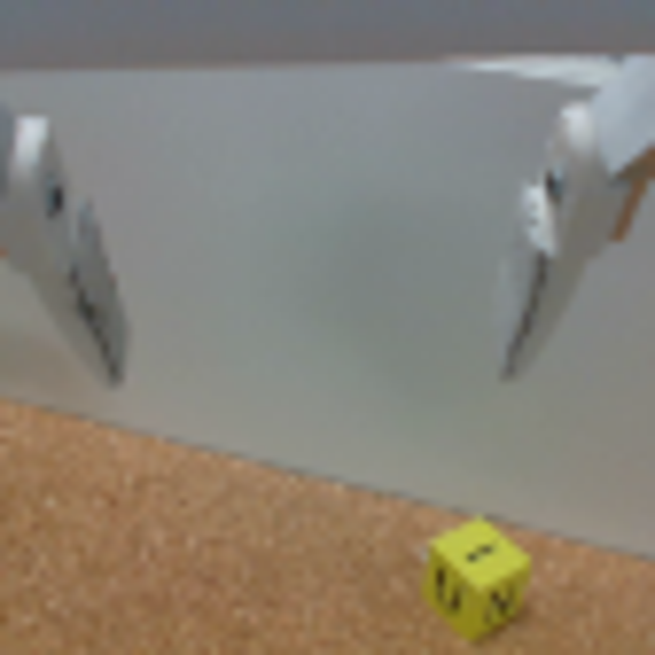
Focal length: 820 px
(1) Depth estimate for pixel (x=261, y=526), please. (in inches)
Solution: 16.9 inches
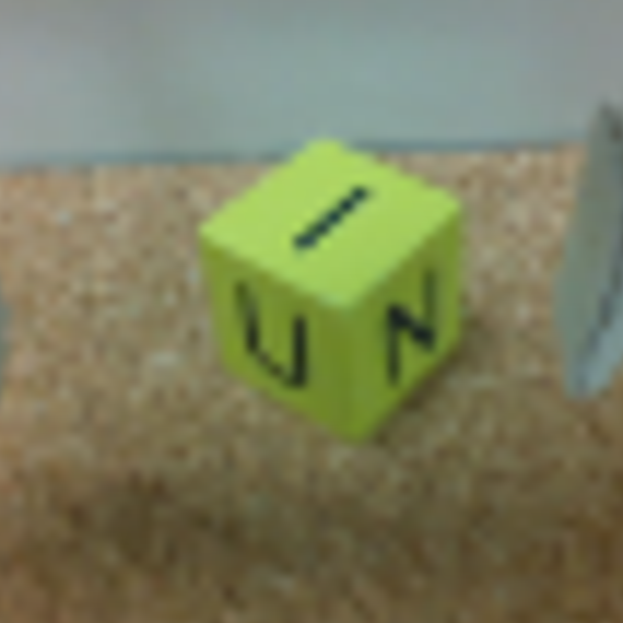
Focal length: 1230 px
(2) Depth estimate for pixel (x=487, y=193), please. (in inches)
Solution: 10.6 inches
